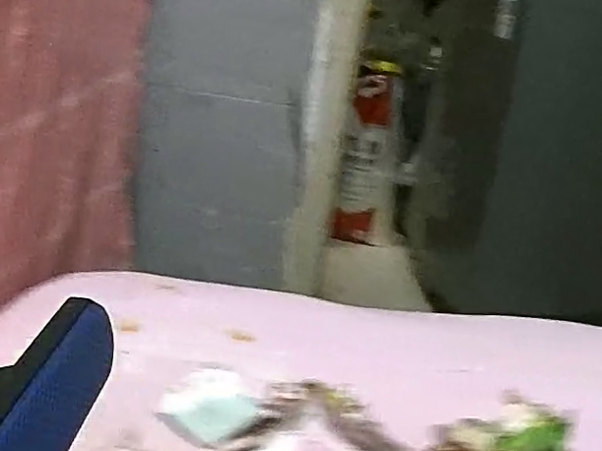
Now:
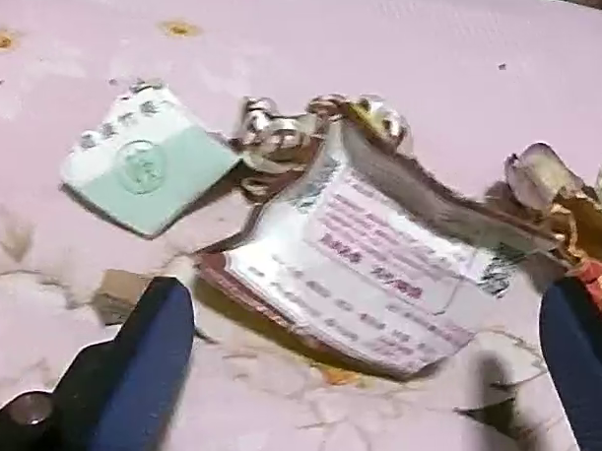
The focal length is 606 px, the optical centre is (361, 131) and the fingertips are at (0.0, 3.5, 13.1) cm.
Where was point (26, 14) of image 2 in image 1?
[141, 313]
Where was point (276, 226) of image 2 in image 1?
[270, 444]
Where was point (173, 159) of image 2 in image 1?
[226, 409]
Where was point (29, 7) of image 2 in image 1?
[143, 309]
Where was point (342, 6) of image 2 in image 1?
[353, 328]
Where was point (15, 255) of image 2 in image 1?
[129, 441]
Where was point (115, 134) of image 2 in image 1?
[190, 389]
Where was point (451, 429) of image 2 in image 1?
out of view
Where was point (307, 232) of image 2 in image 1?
[286, 449]
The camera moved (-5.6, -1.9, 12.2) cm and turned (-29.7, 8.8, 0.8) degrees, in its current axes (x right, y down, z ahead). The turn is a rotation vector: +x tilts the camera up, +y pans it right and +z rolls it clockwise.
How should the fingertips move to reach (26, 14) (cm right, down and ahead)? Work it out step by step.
Same point in image 1: (141, 313)
Lens distortion: too large to triangulate
Depth ≈ 20.2 cm
Right of the camera ≈ -12.8 cm
Down from the camera ≈ -4.5 cm
From the fingertips = (right, down, depth) - fingertips = (-12.8, -4.5, 20.2) - (0.0, 3.5, 13.1) = (-12.8, -8.0, 7.1) cm
Between the fingers? no
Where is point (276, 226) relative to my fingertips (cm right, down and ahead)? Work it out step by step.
Same point in image 1: (270, 444)
Lens distortion: too large to triangulate
Depth ≈ 13.8 cm
Right of the camera = (x - centre x) * depth / focal length = (276 - 361) * 13.8 / 606 = -1.9 cm
Down from the camera = (y - centre y) * depth / focal length = (226 - 131) * 13.8 / 606 = 2.2 cm
From the fingertips = (right, down, depth) - fingertips = (-1.9, 2.2, 13.8) - (0.0, 3.5, 13.1) = (-1.9, -1.3, 0.7) cm
Between the fingers? maybe
